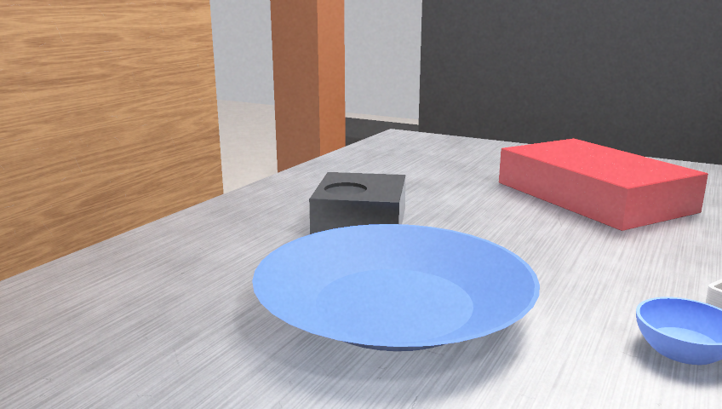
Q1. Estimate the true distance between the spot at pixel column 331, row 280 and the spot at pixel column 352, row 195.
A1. 4.2in.

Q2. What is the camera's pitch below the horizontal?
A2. 18°.

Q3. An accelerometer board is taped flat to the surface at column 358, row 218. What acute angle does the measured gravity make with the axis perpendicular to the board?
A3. 90°.

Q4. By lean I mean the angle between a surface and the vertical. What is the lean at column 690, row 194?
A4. 0°.

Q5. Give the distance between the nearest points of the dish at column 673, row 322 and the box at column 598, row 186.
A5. 6.4in.

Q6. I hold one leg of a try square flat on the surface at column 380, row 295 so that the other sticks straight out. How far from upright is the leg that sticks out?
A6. 0°.

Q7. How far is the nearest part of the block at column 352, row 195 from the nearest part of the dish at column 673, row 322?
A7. 7.7in.

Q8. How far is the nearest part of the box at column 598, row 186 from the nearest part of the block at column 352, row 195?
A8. 5.3in.

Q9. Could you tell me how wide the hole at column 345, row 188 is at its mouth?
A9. 1.4in.

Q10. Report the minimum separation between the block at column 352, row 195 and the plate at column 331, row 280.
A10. 1.0in.

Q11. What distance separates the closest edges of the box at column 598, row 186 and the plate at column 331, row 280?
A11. 6.1in.

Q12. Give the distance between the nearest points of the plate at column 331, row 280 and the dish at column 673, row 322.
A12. 2.1in.

